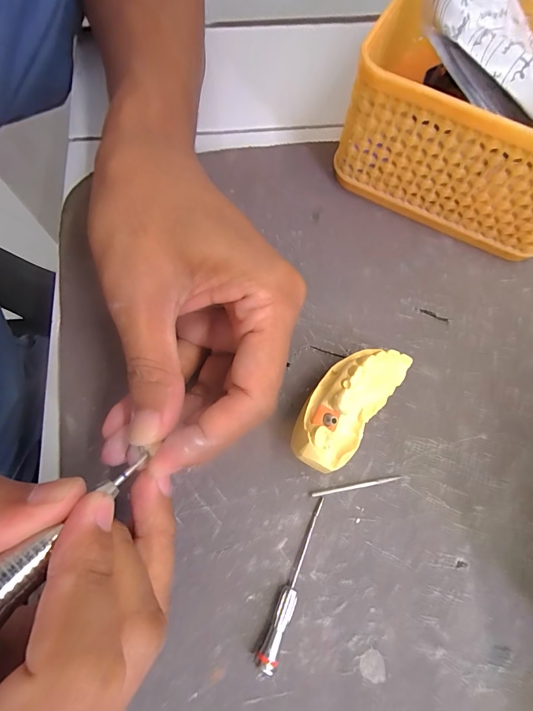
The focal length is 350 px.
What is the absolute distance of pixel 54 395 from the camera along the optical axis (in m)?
0.172

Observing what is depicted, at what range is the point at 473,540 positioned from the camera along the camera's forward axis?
0.501 ft

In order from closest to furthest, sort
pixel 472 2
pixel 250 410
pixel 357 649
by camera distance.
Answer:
pixel 250 410, pixel 357 649, pixel 472 2

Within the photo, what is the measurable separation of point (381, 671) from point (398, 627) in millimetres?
18

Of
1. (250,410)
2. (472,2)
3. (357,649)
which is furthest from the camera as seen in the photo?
(472,2)

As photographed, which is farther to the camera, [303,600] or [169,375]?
[303,600]

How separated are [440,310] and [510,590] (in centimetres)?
13.2

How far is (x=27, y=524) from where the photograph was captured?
9.2 cm

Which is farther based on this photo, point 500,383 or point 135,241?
point 500,383

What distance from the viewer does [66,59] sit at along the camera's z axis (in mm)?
258

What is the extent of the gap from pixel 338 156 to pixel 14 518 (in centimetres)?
22.1

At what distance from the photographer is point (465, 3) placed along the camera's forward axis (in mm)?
162

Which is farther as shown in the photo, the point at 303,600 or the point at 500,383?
the point at 500,383

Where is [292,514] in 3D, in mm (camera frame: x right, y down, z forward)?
(12, 72, 155)

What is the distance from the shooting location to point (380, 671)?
0.136 metres

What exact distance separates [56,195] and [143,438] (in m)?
0.614

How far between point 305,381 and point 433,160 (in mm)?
123

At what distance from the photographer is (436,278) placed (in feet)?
0.653

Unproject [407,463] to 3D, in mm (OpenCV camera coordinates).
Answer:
(66, 51, 163)

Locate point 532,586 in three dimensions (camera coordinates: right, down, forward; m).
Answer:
(0.114, 0.099, 0.147)

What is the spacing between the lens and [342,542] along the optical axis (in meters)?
0.151

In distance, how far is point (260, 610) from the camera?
0.142m

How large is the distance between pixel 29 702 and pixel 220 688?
0.319 ft
